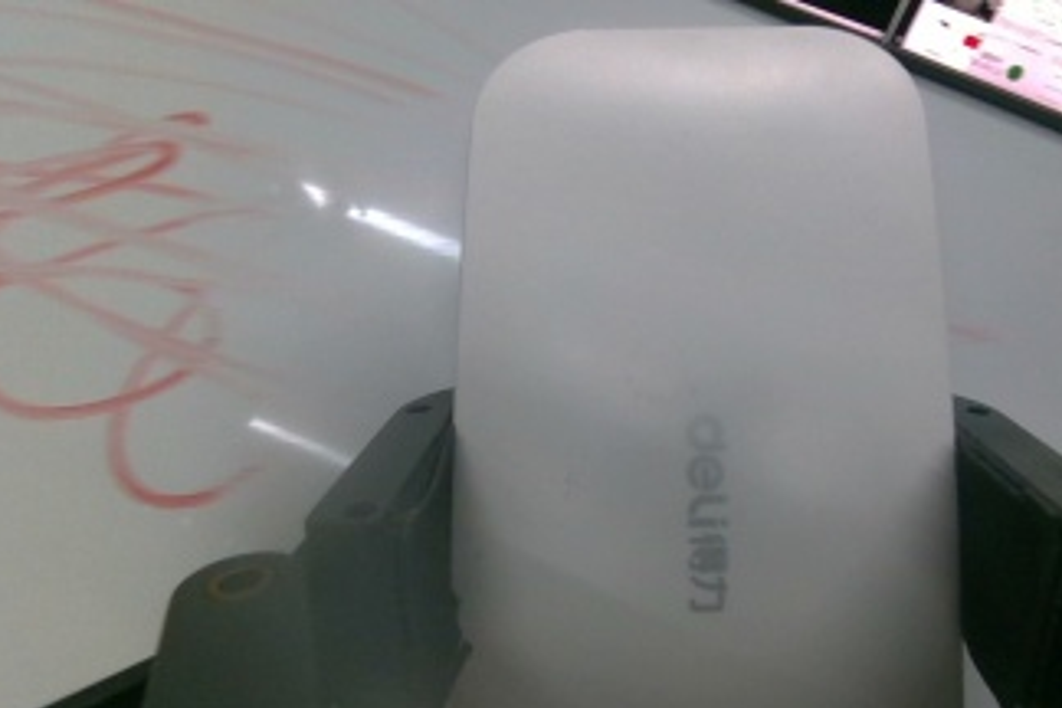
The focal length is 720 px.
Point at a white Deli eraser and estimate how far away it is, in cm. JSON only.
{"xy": [709, 532], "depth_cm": 8.3}
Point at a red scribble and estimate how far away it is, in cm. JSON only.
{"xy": [44, 188], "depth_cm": 12.6}
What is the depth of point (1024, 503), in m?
0.072
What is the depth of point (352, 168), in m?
0.125
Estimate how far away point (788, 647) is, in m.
0.082
